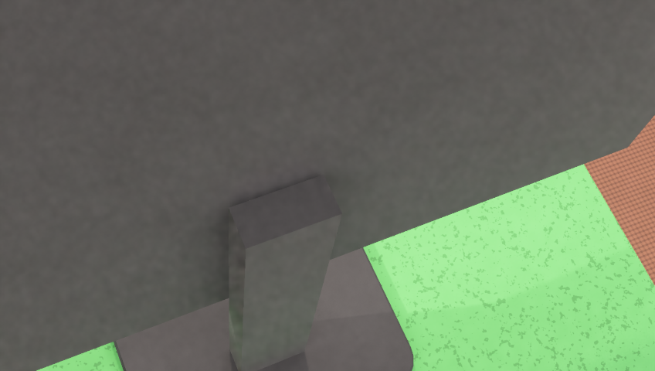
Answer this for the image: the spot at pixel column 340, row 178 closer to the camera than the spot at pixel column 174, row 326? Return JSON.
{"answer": true}
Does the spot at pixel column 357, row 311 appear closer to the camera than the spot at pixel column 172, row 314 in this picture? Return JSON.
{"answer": false}
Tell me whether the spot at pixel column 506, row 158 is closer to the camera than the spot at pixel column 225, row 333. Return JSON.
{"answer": true}
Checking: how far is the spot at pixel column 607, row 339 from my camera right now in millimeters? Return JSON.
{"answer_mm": 755}
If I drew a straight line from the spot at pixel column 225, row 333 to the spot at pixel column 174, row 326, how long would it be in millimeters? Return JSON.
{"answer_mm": 41}
